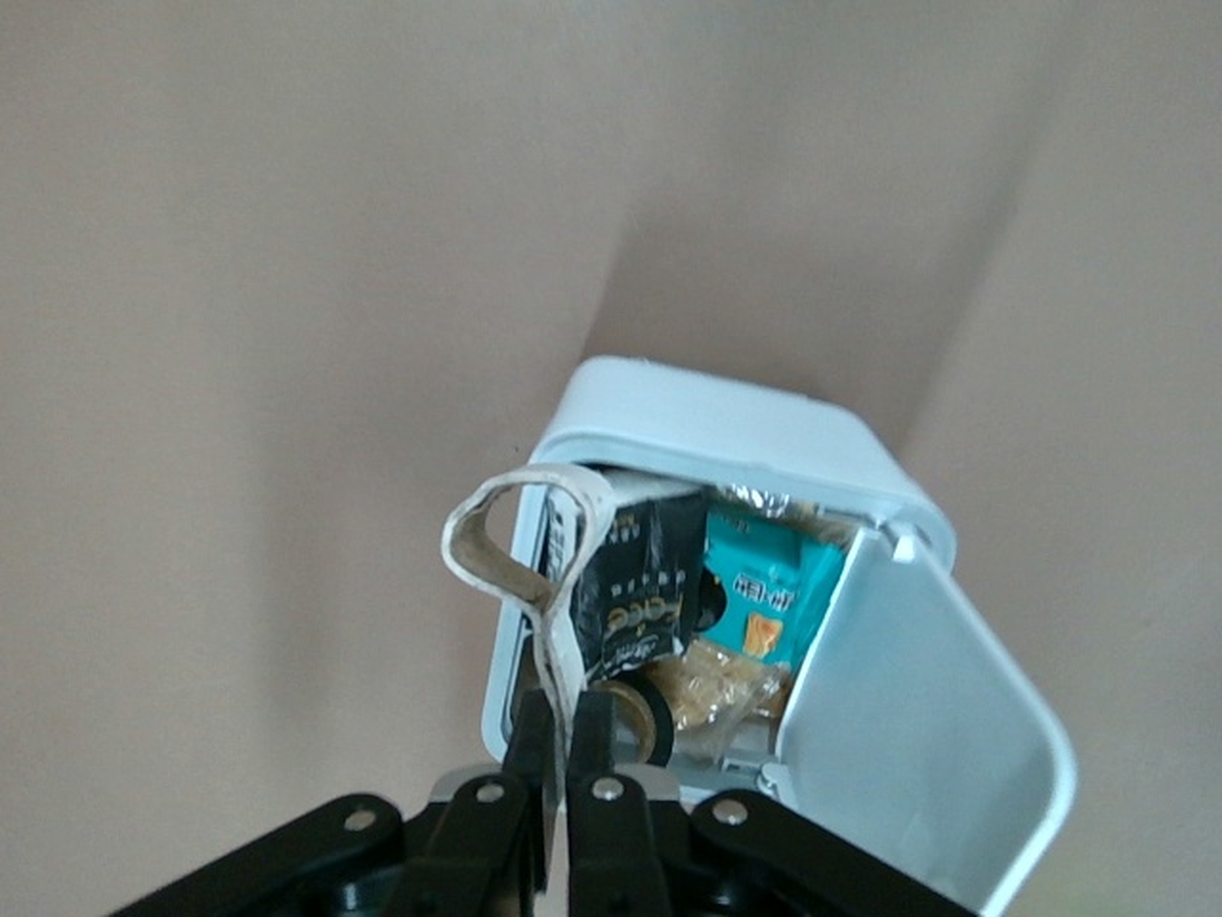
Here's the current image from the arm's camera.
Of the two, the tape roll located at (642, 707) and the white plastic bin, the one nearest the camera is the white plastic bin.
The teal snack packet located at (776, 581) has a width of 4.9 cm.
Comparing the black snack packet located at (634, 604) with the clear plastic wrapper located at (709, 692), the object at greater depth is the clear plastic wrapper.
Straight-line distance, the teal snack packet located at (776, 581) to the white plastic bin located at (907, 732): 6.7 cm.
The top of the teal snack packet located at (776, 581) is 10.2 cm above the floor.
